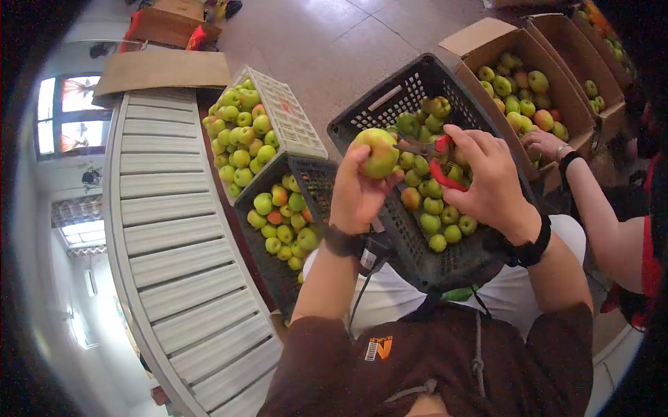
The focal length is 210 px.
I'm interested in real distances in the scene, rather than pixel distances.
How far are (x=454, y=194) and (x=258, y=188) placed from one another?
0.674 meters

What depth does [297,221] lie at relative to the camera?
2.490 ft

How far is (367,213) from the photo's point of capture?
0.290 m

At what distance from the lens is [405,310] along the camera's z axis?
1.344ft

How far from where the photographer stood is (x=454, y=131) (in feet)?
0.694

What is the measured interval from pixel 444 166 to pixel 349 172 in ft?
0.377

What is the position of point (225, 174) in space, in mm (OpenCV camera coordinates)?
(-448, -146, 730)

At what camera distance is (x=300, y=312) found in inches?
13.24

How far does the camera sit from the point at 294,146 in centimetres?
68.9

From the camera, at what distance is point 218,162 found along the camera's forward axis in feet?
2.491

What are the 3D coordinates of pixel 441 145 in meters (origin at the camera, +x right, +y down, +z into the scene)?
(0.117, -0.078, 0.223)

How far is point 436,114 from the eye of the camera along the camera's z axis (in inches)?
21.21

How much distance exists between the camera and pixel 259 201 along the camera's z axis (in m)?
0.725

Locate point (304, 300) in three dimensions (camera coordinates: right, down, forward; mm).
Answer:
(-63, 148, 333)

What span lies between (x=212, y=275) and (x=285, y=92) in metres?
0.917
